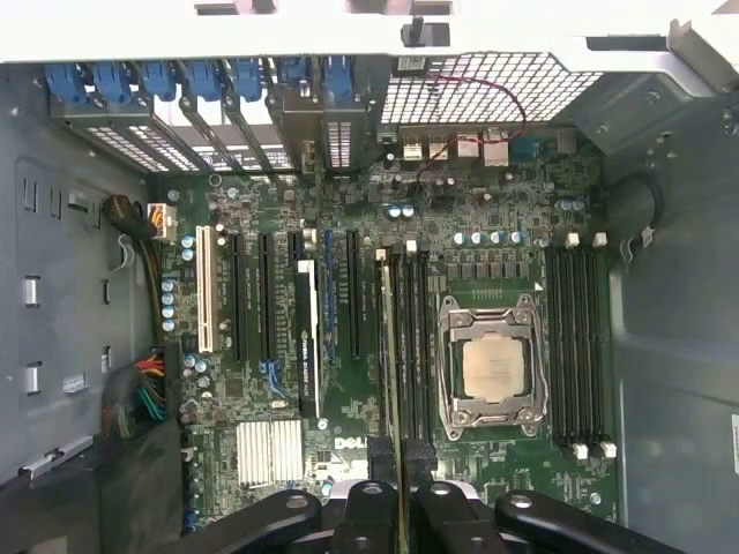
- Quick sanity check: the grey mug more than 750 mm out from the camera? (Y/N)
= Not in frame
- Range to the square silver processor socket? Give it in millimeters. Roughly is fine. Leave out the unit.
= 321
